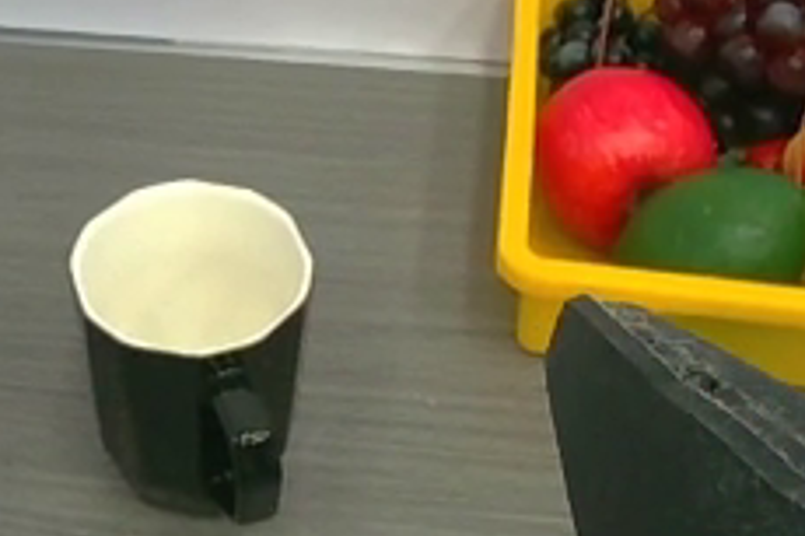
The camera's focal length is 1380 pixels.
Operator: What's the minimum gripper opening that fits around the black cup at column 194, row 268 (centimeters)? Number only.
Robot: 7.2
Operator: Length of the black cup at column 194, row 268 (centimeters)? Number only.
Robot: 11.8
Operator: What's the z-distance of the black cup at column 194, row 268 from the camera (centimeters)? Number only.
Robot: 51.0
